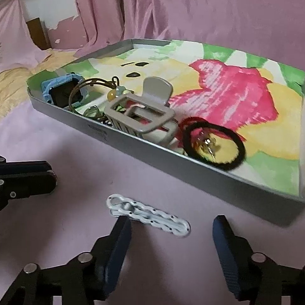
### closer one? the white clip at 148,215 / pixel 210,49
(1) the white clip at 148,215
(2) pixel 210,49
1

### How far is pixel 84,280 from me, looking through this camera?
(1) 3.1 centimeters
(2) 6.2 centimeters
2

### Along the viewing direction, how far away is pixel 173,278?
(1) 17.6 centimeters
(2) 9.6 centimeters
2

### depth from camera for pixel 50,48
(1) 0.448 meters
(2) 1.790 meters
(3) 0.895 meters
2

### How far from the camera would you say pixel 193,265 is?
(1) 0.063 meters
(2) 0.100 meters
2

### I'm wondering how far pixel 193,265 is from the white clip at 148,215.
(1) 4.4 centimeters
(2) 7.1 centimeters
1

